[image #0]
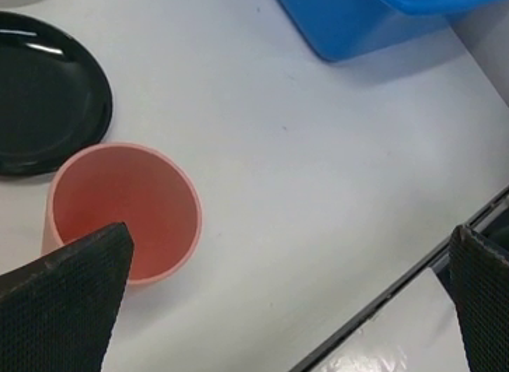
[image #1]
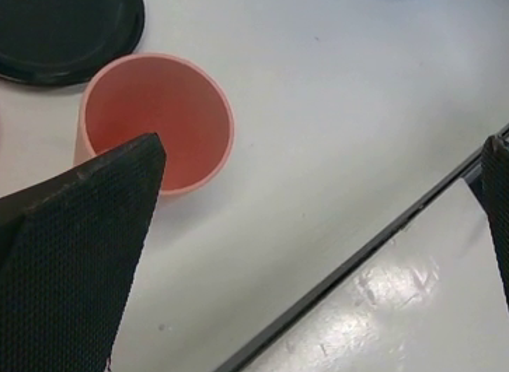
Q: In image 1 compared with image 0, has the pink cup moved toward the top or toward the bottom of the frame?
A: Toward the top
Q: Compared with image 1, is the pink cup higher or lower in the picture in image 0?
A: Lower
